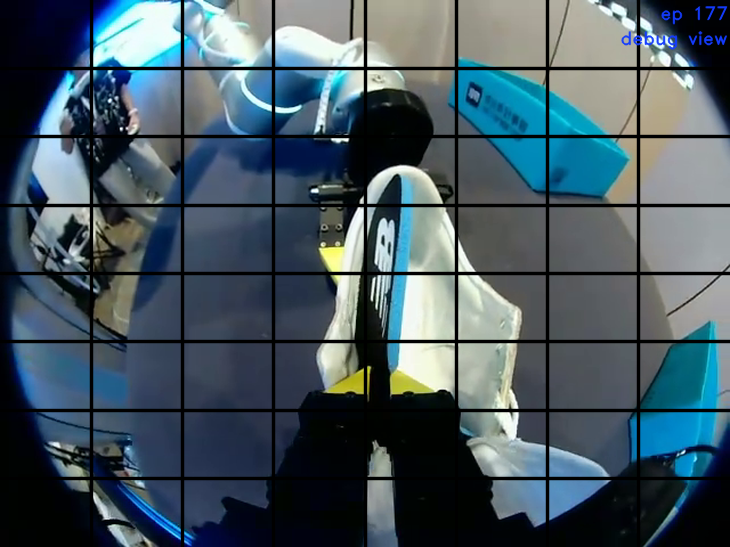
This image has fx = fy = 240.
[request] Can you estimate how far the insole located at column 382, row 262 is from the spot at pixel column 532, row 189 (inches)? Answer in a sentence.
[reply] A string stretched from the spot at pixel column 532, row 189 to the insole located at column 382, row 262 would measure 14.3 inches.
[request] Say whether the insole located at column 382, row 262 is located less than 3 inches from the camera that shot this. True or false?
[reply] false
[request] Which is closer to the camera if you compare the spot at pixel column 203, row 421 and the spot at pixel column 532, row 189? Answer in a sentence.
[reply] Checking the spot at pixel column 203, row 421 against the spot at pixel column 532, row 189, the one with less depth is the spot at pixel column 203, row 421.
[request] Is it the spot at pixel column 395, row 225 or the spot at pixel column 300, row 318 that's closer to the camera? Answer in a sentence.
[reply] Comparing the spot at pixel column 395, row 225 and the spot at pixel column 300, row 318, the smaller distance from the camera belongs to the spot at pixel column 395, row 225.
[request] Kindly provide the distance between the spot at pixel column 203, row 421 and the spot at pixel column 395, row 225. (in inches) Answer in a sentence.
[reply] A straight line from the spot at pixel column 203, row 421 to the spot at pixel column 395, row 225 would be 9.5 inches long.
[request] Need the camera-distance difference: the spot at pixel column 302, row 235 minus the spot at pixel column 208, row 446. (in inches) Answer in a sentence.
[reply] Measured from the camera, the spot at pixel column 302, row 235 sits behind the spot at pixel column 208, row 446 by 4.6 inches.
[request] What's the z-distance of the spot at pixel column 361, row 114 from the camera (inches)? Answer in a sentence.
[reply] The distance from the camera to the spot at pixel column 361, row 114 comes out to 5.7 inches.
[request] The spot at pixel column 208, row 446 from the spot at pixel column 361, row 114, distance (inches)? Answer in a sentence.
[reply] A string stretched from the spot at pixel column 208, row 446 to the spot at pixel column 361, row 114 would measure 12.4 inches.
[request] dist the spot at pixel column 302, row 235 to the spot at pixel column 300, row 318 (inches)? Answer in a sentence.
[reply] A string stretched from the spot at pixel column 302, row 235 to the spot at pixel column 300, row 318 would measure 3.8 inches.
